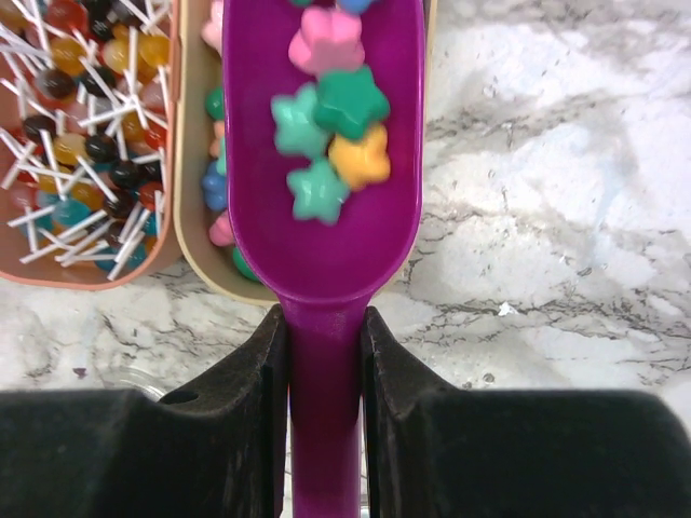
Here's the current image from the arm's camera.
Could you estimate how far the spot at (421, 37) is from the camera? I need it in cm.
about 12.1 cm

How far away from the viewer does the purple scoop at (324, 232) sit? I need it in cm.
about 14.1 cm

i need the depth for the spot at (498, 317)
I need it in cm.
about 21.9 cm

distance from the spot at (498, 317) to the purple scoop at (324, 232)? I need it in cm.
about 12.2 cm

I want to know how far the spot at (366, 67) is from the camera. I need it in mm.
about 129 mm

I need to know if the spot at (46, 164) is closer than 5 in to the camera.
no

